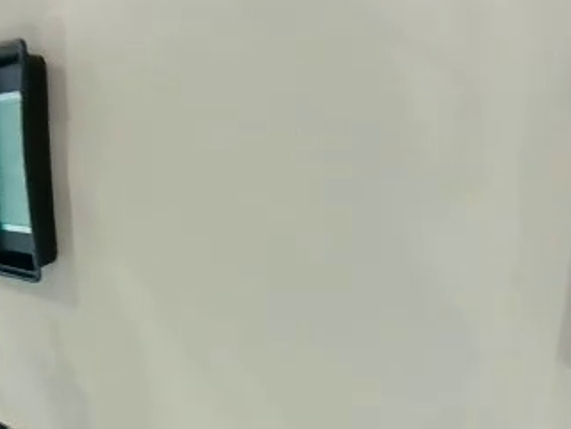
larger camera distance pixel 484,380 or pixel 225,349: pixel 225,349
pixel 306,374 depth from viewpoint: 383 mm
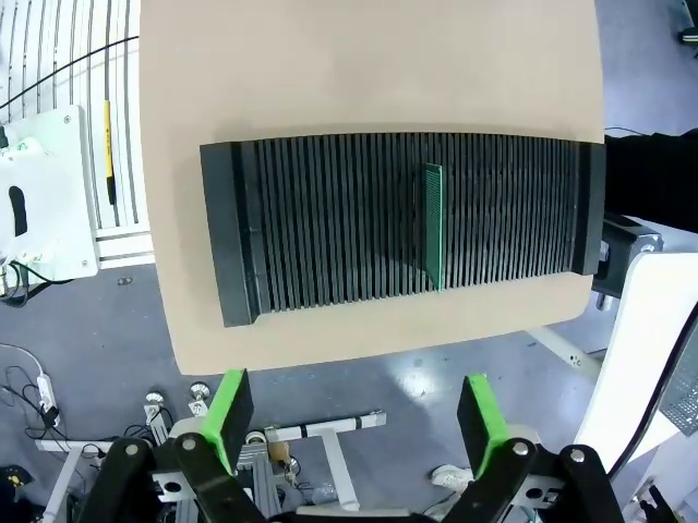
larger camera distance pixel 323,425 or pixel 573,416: pixel 573,416
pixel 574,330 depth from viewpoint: 1727 mm
